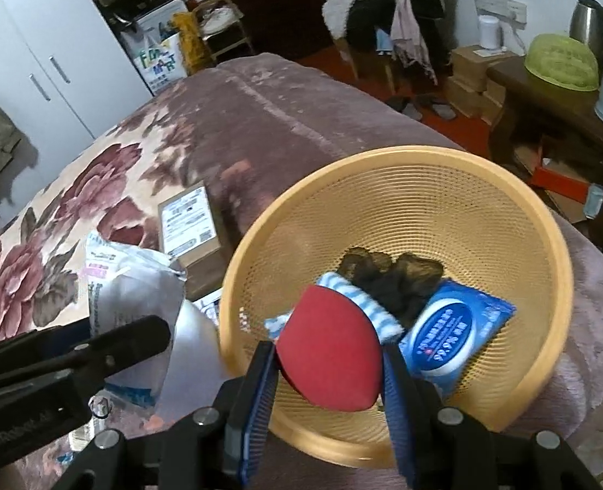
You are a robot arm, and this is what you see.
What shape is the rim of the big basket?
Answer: Round
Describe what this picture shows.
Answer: A gripper holds a red object over a yellow-orange basket containing a blue packet, a striped cloth and something dark, with a cardboard box and a plastic package nearby.
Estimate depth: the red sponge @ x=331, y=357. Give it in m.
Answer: 0.11
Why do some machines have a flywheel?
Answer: A flywheel stores rotational energy and helps keep the machine's speed steady.
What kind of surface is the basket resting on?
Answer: It rests on a purplish-brown fabric cover with a floral pattern on one side, like a bedspread.
